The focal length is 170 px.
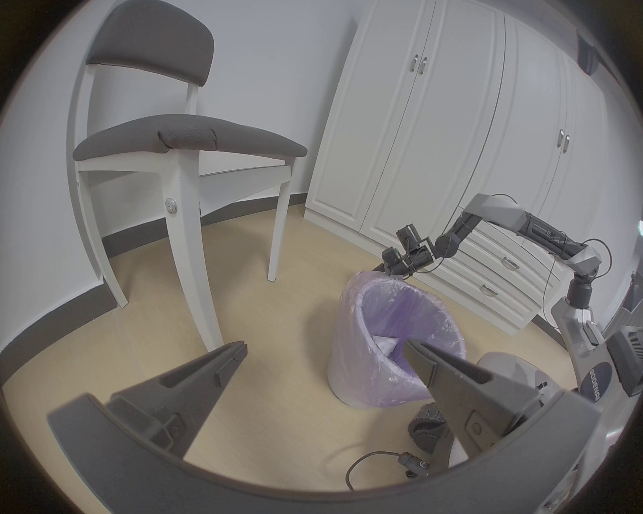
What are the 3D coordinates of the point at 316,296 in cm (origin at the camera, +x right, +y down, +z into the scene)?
(-1.2, 13.9, 59.8)

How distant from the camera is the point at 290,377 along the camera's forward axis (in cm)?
35.1

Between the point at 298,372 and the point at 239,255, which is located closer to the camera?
the point at 298,372

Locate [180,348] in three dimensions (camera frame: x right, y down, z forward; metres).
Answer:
(-0.336, 0.217, 0.313)

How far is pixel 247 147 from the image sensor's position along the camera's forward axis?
5.79 inches

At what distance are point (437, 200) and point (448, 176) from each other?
126mm

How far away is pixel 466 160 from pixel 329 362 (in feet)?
3.098

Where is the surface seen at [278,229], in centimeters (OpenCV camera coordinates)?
(-12.2, -8.2, 49.5)

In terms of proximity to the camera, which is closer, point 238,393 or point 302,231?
point 238,393

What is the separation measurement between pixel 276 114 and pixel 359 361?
1.103 metres

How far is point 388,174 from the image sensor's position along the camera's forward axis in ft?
2.558

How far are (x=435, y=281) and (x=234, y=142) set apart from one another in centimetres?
104.2

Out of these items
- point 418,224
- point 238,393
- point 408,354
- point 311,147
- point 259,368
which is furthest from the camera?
point 311,147

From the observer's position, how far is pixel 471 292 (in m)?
0.731

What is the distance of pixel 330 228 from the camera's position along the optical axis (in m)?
1.086

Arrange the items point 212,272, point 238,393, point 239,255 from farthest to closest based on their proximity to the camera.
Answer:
point 239,255
point 212,272
point 238,393

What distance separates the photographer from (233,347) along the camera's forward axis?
8.1 cm

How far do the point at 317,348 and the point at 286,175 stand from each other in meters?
0.446

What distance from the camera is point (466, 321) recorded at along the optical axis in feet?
2.245

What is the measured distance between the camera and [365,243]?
998 mm

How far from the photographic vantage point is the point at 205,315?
204 mm

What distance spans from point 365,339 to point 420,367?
0.157m

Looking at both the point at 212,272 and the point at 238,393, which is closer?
the point at 238,393
